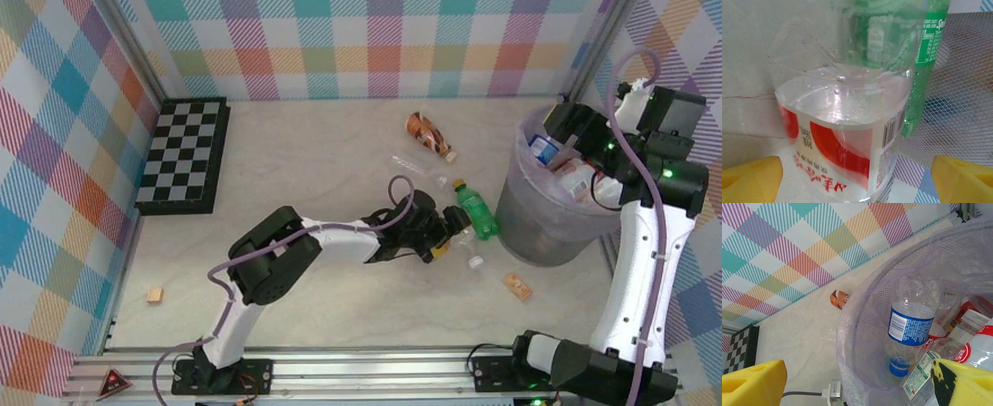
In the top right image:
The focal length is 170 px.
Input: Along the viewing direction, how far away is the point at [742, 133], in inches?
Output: 3.2 inches
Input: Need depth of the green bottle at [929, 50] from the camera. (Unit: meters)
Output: 0.104 meters
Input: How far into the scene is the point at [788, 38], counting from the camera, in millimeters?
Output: 86 millimeters
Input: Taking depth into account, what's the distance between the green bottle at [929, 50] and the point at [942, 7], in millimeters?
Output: 26 millimeters
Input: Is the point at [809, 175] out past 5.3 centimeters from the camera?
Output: yes
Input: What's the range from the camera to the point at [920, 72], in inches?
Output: 4.3 inches
